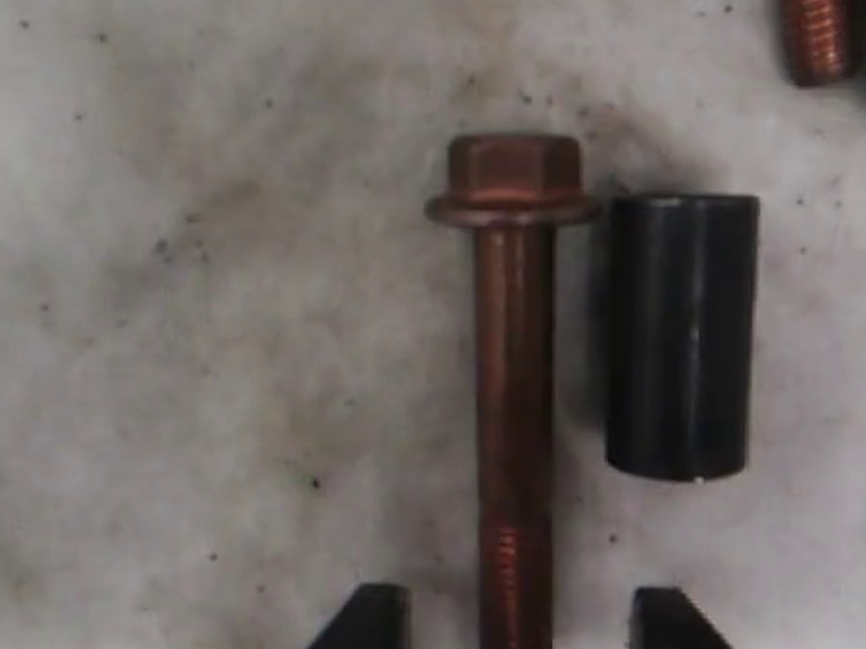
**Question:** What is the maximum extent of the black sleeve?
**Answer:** 3.4cm

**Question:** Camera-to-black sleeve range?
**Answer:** 11.2cm

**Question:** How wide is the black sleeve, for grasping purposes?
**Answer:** 1.7cm

